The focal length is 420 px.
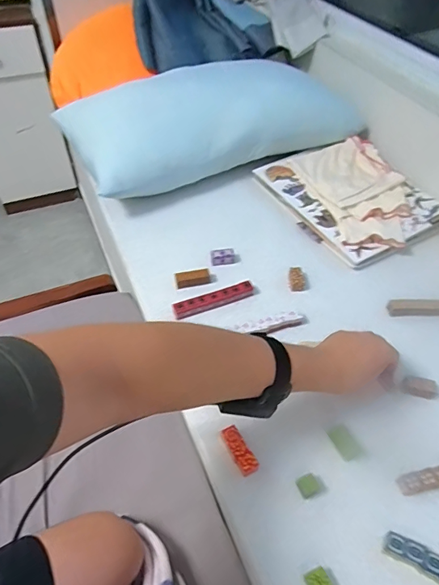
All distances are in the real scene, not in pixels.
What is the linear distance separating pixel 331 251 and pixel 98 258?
4.679 ft

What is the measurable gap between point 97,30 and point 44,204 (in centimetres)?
125.4

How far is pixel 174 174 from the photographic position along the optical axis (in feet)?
3.049

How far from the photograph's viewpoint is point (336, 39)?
1110 mm

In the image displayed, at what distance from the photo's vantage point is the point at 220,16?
3.877 feet

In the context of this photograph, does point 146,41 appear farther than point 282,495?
Yes

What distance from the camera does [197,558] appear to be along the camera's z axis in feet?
2.243

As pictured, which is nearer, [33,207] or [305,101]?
[305,101]

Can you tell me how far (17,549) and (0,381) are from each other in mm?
461

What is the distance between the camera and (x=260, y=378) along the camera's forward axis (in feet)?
1.423

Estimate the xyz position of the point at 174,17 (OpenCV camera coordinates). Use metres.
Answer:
(-0.118, -0.718, 1.098)

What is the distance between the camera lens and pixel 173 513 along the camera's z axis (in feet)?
2.367

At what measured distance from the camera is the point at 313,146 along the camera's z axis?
3.222 feet

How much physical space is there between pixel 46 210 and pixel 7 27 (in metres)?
0.874

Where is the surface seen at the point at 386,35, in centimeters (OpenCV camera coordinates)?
(40.8, -62.8, 102.8)

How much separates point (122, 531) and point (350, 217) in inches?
27.13

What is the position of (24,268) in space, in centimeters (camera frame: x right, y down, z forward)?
(-92.2, -11.4, 199.1)

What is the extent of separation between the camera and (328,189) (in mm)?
904

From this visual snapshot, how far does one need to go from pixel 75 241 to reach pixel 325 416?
1776 mm

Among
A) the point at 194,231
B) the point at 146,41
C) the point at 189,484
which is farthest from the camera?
the point at 146,41

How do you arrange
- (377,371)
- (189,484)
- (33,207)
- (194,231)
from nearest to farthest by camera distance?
(377,371)
(189,484)
(194,231)
(33,207)

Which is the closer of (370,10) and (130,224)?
(130,224)

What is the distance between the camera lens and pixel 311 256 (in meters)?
0.821
